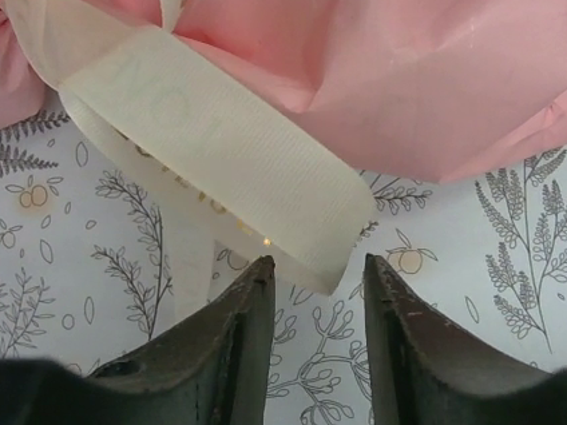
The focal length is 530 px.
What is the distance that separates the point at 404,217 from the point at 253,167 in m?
0.098

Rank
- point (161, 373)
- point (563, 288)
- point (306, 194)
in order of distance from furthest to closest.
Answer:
point (563, 288) → point (306, 194) → point (161, 373)

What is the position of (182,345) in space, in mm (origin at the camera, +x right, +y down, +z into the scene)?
(-16, 22, 88)

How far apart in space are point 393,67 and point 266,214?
0.159 ft

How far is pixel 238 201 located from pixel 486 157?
0.082 metres

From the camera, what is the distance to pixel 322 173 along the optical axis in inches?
4.71

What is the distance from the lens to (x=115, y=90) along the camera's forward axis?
126mm

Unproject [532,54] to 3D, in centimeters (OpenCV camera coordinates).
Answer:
(6.3, -4.0, 12.6)

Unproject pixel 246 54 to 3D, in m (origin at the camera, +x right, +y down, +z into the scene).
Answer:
(-0.011, -0.049, 0.161)

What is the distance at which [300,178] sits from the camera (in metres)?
0.120

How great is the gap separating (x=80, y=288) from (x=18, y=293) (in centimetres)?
3.0

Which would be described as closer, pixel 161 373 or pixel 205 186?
pixel 161 373

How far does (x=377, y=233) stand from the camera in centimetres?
20.4

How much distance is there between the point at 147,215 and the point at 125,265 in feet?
0.077

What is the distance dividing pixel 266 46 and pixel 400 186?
3.14 inches

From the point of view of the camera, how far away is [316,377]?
0.692 feet

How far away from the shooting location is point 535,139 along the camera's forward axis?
0.166m

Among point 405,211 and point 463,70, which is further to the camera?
point 405,211

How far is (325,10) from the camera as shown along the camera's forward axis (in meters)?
0.140

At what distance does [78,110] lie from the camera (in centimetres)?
13.1

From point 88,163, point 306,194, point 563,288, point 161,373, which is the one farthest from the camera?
point 88,163

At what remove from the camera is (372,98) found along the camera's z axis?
0.131 metres

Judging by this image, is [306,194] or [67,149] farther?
[67,149]
